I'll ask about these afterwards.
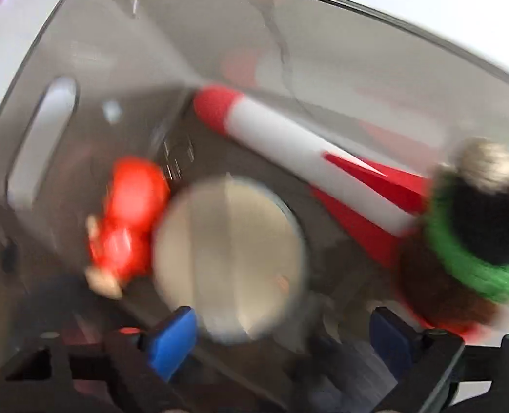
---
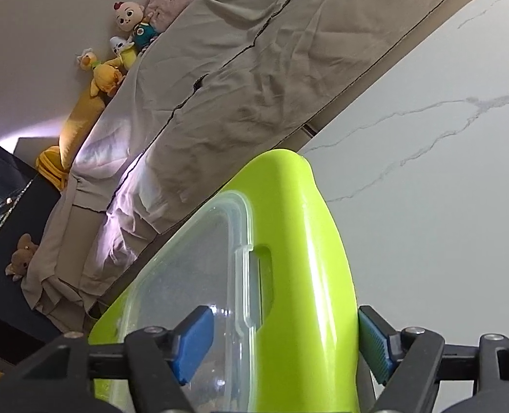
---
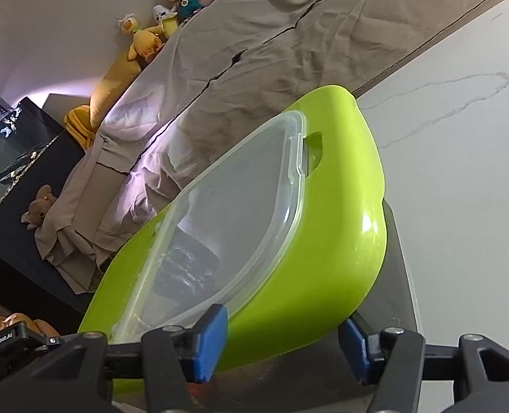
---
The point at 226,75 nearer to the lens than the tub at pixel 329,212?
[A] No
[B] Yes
[A]
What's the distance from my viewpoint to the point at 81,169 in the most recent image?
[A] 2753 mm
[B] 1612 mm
[B]
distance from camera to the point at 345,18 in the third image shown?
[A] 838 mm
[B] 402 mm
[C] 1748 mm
[A]
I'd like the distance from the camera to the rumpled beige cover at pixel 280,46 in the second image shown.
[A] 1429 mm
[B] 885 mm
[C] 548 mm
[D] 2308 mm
[B]
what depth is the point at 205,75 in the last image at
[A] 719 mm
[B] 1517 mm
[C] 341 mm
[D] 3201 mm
[B]
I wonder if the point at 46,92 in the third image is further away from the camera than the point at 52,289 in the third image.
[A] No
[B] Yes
[B]
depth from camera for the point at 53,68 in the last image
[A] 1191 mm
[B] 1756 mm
[B]
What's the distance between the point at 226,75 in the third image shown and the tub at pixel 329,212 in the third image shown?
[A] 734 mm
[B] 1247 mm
[B]
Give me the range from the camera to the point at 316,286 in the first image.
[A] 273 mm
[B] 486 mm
[A]
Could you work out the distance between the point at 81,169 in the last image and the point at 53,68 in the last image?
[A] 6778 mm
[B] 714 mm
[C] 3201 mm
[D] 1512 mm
[B]
